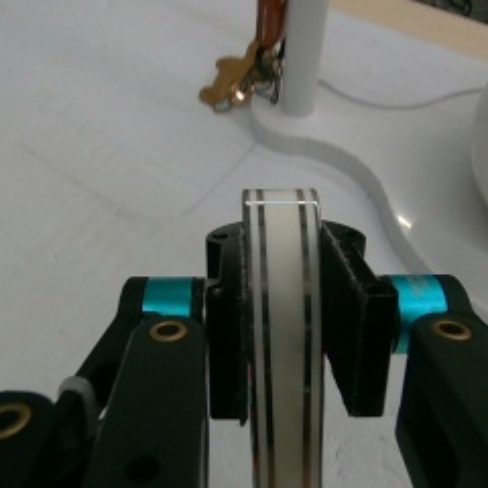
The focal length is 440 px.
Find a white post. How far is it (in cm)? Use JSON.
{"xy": [312, 25], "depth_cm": 22.5}
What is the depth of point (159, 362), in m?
0.062
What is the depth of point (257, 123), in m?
0.268
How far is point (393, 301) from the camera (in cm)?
7.3
